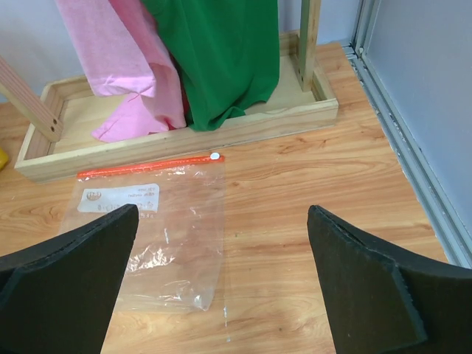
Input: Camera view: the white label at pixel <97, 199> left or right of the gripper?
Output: left
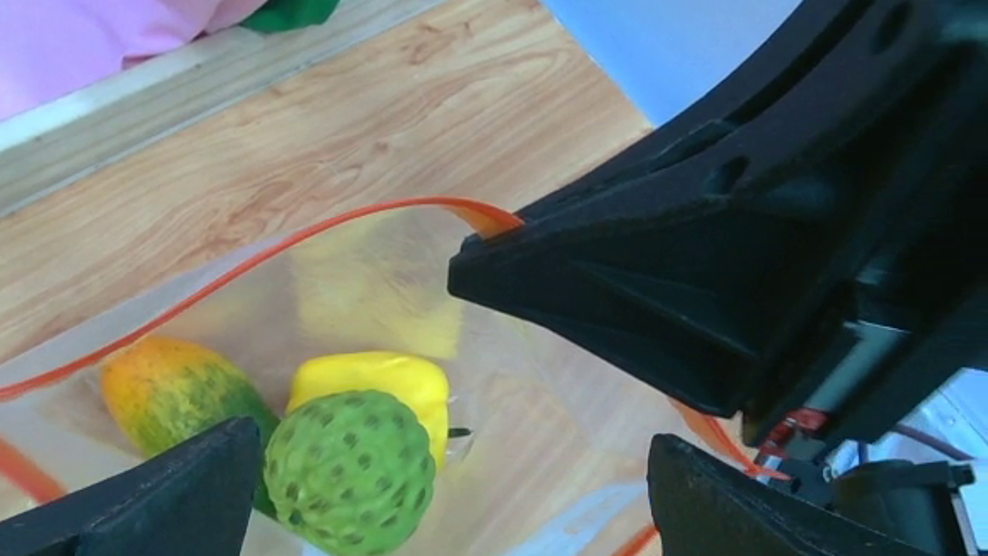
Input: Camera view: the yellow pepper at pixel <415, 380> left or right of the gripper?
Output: left
